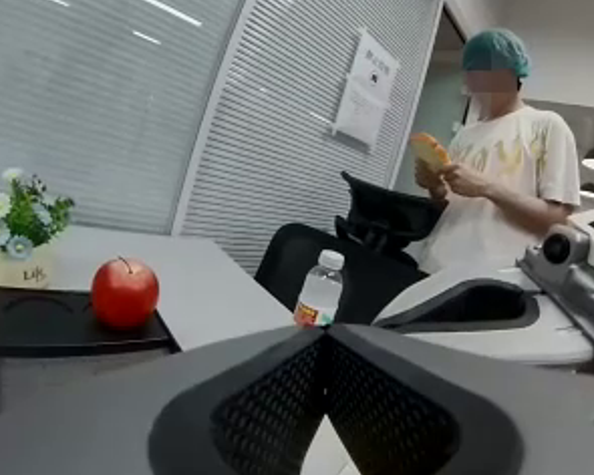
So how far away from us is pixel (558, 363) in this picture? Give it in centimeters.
10.6 centimeters.
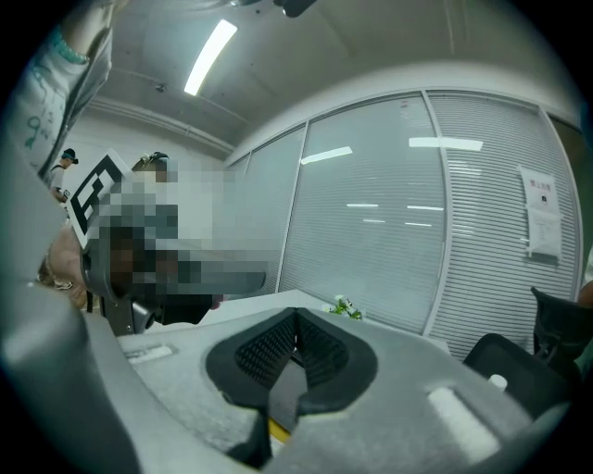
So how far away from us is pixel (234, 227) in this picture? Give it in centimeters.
199.2 centimeters.
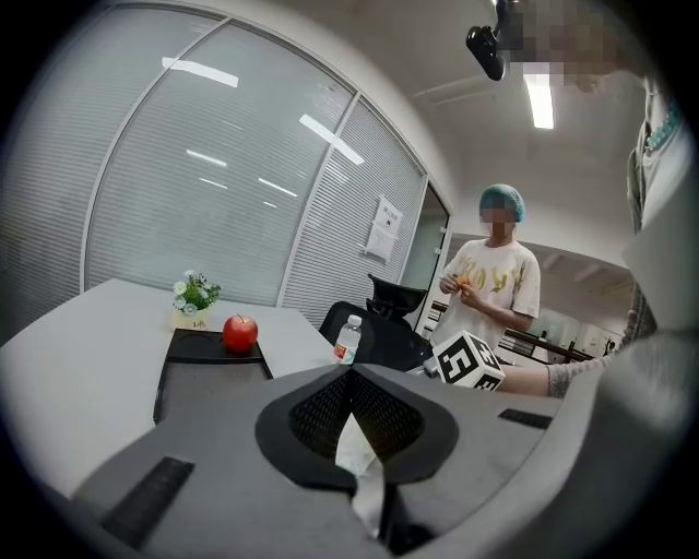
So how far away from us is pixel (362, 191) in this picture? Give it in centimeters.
115.3 centimeters.
